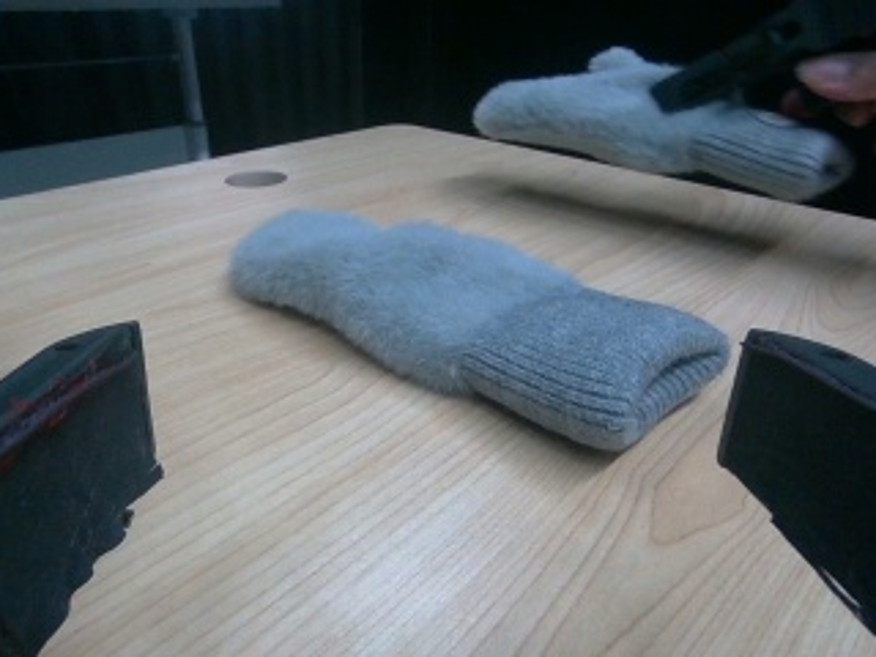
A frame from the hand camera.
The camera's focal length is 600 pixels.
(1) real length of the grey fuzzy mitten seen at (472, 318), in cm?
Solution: Best guess, 21 centimeters.
